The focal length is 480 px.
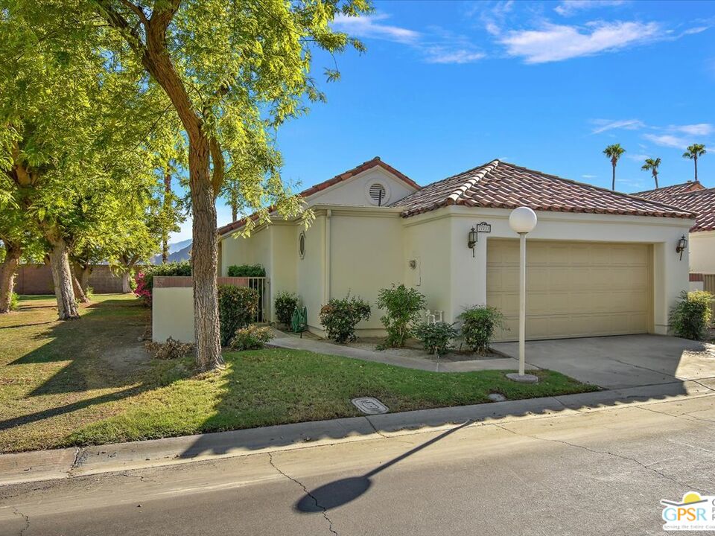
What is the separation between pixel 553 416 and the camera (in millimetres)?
6314

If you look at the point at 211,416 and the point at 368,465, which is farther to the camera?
the point at 211,416

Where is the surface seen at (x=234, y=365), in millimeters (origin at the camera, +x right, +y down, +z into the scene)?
(-2129, 1697, 8330)

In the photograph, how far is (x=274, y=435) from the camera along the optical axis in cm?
563

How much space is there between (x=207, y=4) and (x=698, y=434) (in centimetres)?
883

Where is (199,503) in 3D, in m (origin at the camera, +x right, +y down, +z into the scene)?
(-1.31, 1.97, 4.03)

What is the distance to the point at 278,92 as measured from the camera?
809 cm

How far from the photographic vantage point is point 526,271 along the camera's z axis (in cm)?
1106

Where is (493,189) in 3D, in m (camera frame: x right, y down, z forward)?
(3.32, -1.91, 11.49)

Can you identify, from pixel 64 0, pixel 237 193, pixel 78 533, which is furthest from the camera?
pixel 237 193

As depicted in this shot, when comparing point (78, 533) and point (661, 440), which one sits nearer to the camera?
point (78, 533)

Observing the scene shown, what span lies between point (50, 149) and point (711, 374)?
13517 millimetres

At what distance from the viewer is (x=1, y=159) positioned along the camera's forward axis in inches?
403

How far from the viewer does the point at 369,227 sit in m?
12.1

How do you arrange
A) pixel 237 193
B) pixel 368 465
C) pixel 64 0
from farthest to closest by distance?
pixel 237 193, pixel 64 0, pixel 368 465

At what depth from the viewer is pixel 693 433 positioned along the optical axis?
17.8 feet

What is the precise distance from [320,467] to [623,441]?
3376 mm

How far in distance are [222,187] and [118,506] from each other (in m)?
5.94

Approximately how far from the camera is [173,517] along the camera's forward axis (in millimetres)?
3799

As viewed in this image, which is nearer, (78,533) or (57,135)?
(78,533)

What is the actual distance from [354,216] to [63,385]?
701 cm

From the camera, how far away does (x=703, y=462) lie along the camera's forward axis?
14.9 feet

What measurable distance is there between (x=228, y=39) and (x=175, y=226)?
2197cm
